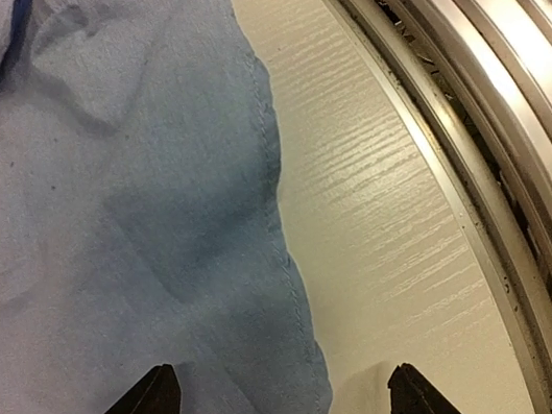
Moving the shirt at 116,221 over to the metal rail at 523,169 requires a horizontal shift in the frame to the right.
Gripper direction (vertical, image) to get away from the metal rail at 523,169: down.
